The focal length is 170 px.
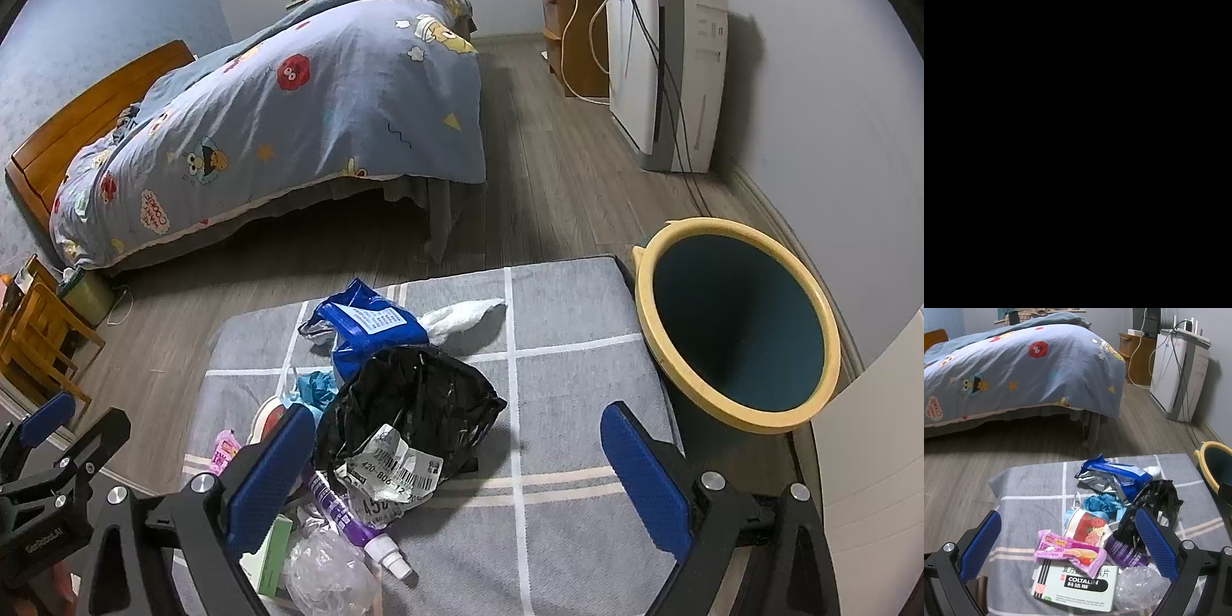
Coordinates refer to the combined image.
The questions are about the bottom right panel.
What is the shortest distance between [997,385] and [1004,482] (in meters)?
0.474

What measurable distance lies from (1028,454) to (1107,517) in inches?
22.67

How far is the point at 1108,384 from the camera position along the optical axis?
60.3cm

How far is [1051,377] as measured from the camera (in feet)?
1.945

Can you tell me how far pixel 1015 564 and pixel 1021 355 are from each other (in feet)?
2.265

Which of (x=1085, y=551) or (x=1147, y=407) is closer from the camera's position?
(x=1085, y=551)

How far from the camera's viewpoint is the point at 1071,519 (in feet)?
0.906

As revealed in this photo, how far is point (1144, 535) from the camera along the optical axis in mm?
97

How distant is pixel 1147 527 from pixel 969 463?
2.878 ft

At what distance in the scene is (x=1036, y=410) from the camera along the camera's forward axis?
0.717 meters

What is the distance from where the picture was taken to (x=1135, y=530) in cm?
24.3

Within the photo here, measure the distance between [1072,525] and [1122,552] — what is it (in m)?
0.099

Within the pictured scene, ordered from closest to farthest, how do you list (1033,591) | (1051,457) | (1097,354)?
1. (1033,591)
2. (1097,354)
3. (1051,457)

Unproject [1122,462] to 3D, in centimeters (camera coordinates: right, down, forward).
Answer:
(11.4, 0.2, 41.8)

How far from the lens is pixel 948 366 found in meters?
0.544

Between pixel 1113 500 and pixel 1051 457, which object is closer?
pixel 1113 500

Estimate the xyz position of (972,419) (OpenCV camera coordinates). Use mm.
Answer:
(-547, -226, 729)

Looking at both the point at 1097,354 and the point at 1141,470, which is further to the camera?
the point at 1097,354

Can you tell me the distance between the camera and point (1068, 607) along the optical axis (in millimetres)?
195

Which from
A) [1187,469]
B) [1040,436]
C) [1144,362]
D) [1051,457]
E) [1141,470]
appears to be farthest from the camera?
[1144,362]

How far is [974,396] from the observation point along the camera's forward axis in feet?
2.059

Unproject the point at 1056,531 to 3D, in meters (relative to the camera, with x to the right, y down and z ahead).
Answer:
(-0.040, 0.132, 0.298)

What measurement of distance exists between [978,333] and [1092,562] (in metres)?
1.562
